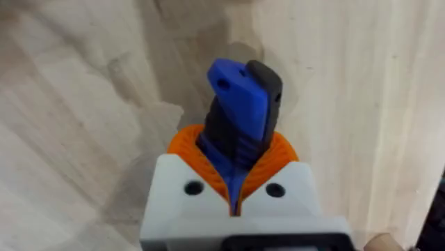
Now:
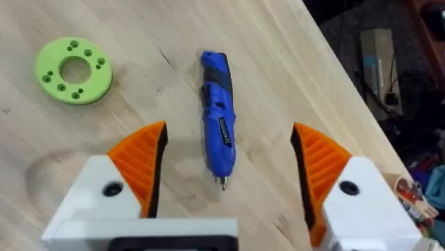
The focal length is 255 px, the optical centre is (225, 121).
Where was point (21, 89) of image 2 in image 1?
out of view
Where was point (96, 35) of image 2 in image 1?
out of view
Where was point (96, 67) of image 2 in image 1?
out of view
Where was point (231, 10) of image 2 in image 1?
out of view
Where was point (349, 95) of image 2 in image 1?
[426, 95]
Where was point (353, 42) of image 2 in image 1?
out of view
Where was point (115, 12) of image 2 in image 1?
out of view
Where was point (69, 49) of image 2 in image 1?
out of view
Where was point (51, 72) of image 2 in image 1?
out of view
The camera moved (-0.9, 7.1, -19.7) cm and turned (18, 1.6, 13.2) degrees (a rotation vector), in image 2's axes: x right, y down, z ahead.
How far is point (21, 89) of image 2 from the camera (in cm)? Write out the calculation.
Match in image 1: out of view, so can't triangulate
Depth by eye ≈ 32.1 cm
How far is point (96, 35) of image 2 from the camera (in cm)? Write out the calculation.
Match in image 1: out of view, so can't triangulate
Depth by eye ≈ 34.3 cm
